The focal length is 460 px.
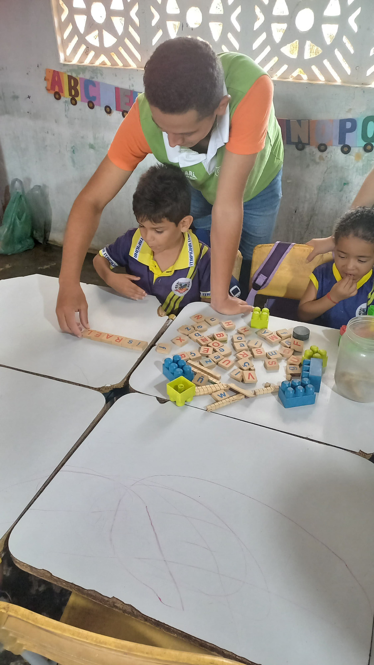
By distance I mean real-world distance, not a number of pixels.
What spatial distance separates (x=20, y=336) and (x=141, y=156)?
0.69m

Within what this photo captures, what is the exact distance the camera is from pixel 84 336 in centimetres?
134

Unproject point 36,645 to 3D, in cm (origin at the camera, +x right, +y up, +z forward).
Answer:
(-17, -36, 53)

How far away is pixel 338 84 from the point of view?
2.29m

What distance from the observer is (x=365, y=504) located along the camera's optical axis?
866 millimetres

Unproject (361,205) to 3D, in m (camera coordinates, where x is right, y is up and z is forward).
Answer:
(0.67, 0.49, 1.78)

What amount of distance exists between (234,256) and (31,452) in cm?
85

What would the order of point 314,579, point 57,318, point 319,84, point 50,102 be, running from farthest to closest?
point 50,102, point 319,84, point 57,318, point 314,579

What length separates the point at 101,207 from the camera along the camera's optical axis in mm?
1525

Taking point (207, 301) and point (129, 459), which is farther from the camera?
point (207, 301)

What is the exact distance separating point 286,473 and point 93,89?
271 cm

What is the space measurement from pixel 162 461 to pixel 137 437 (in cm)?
9

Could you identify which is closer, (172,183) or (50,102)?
(172,183)

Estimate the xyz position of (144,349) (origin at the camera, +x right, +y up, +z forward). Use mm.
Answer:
(-119, -48, 1296)

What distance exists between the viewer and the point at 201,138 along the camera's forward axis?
119 cm

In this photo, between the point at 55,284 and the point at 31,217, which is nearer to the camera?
the point at 55,284

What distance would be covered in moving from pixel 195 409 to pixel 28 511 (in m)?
0.41

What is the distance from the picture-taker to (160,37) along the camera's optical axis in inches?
101

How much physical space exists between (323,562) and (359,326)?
1.88ft

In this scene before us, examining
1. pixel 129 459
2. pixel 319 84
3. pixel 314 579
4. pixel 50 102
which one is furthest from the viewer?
pixel 50 102

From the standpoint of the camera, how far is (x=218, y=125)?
50.7 inches

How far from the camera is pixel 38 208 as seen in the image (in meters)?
3.49

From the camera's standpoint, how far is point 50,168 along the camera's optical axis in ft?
10.8
